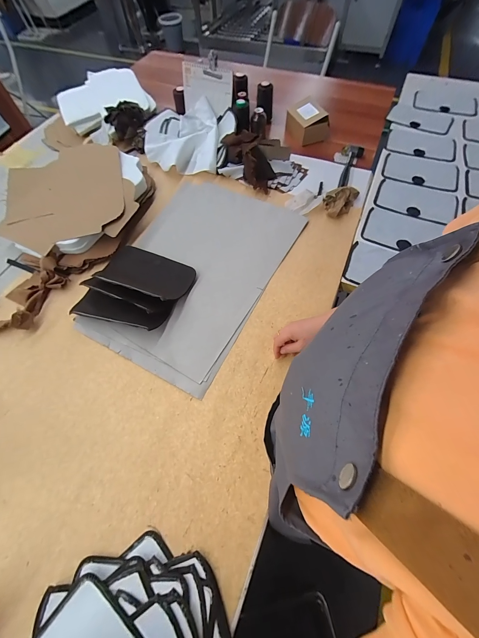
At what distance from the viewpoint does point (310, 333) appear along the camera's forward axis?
18.63 inches

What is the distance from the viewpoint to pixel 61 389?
0.531 m

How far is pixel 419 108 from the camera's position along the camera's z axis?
0.929 meters

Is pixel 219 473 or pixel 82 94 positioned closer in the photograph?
pixel 219 473

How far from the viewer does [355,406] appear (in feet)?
0.531

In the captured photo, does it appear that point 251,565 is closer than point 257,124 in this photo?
Yes

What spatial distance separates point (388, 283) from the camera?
0.226 m

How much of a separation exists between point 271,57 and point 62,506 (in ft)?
7.498

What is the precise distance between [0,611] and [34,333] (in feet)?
1.536

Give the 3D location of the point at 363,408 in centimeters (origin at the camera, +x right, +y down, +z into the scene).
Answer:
(7.5, 5.4, 15.3)

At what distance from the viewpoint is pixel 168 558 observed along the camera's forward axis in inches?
15.75

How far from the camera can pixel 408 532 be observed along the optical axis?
11.2 cm

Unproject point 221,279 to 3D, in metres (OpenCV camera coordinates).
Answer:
(-0.047, -0.102, 0.649)

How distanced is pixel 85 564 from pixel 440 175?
1.250 m

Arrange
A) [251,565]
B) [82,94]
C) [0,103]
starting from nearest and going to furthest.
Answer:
[251,565]
[82,94]
[0,103]

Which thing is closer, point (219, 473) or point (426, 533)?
point (426, 533)

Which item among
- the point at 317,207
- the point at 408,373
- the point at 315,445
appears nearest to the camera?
the point at 408,373

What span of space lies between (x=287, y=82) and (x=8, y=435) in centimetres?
144.6

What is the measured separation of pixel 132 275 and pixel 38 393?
315 millimetres

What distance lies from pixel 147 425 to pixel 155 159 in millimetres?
796

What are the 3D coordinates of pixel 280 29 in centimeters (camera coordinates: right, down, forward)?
(20.8, -148.4, 129.6)

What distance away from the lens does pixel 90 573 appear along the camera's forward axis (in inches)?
15.24

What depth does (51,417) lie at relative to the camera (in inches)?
19.76
